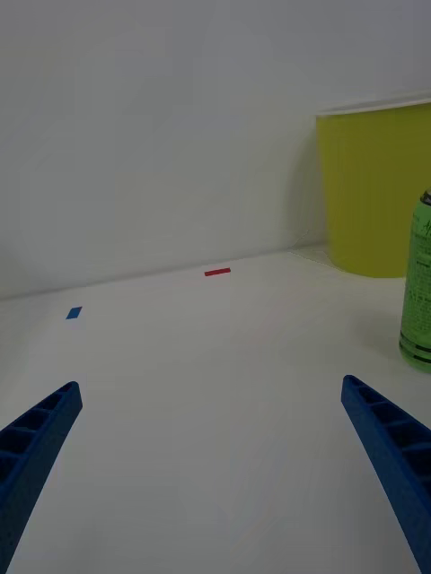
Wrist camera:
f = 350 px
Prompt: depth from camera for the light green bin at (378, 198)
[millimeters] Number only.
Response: 454

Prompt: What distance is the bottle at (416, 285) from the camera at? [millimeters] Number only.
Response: 311

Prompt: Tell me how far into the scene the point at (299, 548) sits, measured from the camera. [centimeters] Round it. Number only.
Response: 21

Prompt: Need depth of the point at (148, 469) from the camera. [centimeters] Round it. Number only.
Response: 29

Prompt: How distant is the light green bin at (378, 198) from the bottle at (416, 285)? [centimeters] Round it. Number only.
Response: 19

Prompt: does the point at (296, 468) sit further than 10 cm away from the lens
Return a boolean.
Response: true

